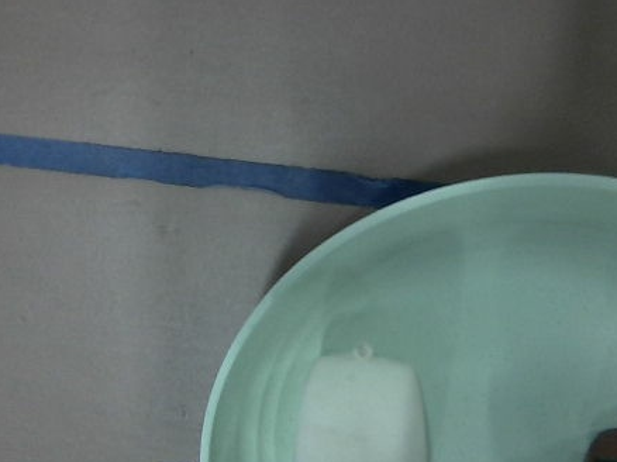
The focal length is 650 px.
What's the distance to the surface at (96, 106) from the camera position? Depth: 20.4 cm.
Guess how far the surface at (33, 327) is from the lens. Looks like 22.9 cm.
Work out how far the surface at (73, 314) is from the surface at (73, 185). Approximately 4.5 cm.
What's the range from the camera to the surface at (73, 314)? I'd estimate 22.5 cm.
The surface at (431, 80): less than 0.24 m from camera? yes
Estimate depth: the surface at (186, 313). Its depth is about 21.9 cm.
